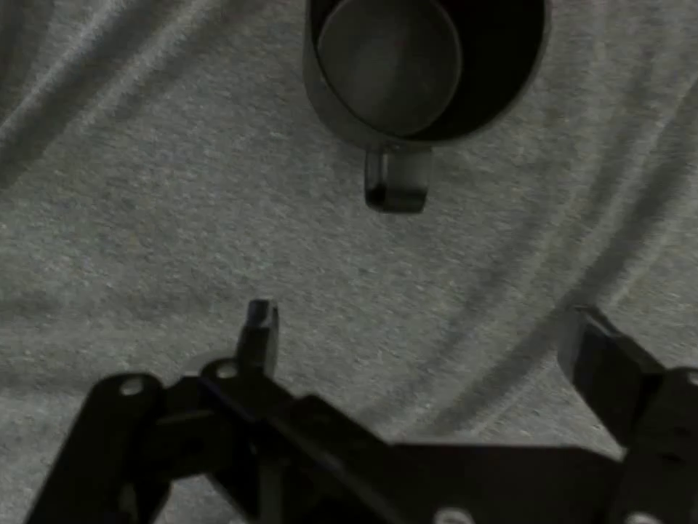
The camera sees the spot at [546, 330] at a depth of 32.2 cm.
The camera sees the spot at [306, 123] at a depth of 28.8 cm.
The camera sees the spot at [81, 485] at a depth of 8.0 cm.
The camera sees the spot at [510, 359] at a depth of 32.3 cm.
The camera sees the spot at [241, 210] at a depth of 29.1 cm.
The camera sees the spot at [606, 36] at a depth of 29.8 cm.
